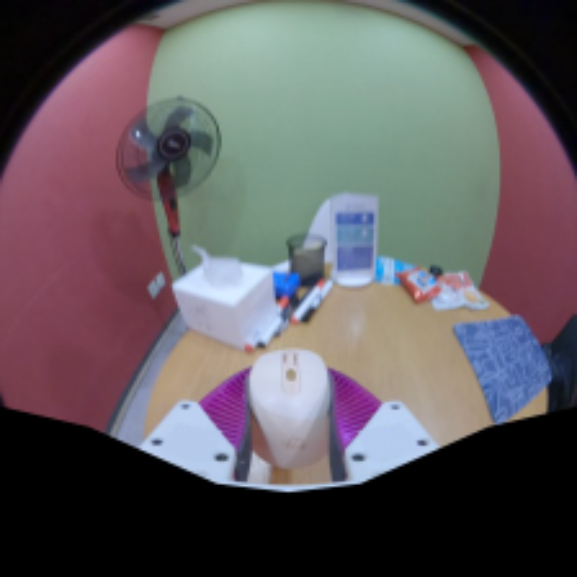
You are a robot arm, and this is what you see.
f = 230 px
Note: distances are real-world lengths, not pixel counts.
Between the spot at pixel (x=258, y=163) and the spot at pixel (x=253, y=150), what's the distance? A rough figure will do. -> 8 cm
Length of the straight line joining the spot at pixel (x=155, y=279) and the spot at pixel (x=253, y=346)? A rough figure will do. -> 128 cm
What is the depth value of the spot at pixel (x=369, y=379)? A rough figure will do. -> 29 cm
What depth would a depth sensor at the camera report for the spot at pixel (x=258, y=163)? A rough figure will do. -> 107 cm
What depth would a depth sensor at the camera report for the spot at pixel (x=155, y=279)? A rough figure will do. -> 131 cm
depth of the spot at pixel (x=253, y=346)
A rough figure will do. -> 35 cm
